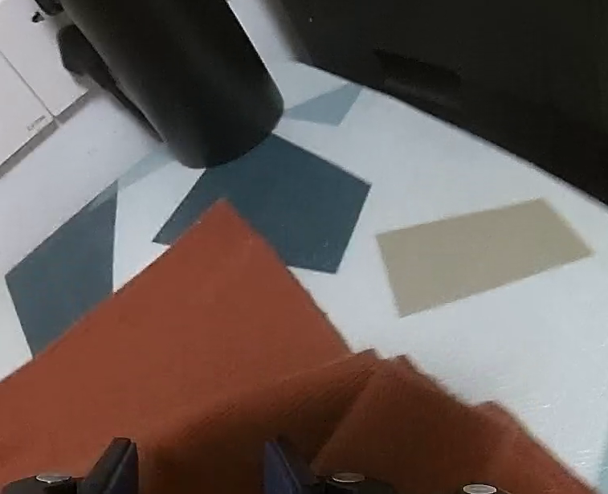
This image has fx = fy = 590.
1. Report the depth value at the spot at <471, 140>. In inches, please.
~12.2 in.
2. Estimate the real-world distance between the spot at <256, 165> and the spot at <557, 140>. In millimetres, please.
~181 mm.
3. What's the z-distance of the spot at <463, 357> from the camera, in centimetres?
~22.8 cm.
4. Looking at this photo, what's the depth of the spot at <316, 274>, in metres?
~0.288 m.
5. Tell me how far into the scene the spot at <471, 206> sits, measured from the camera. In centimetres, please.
~27.8 cm.
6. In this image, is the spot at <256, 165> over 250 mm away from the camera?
Yes.
